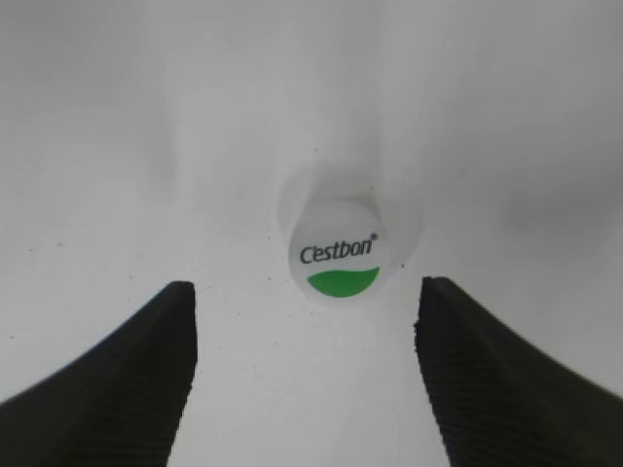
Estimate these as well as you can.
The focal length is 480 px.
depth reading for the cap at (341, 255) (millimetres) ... 127
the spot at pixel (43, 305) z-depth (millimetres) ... 148
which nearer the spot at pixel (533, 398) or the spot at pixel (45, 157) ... spot at pixel (533, 398)
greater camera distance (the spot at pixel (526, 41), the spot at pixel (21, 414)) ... spot at pixel (526, 41)
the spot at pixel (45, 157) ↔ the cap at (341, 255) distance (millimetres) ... 88
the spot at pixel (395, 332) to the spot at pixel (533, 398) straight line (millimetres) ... 76
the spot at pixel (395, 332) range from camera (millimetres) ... 145
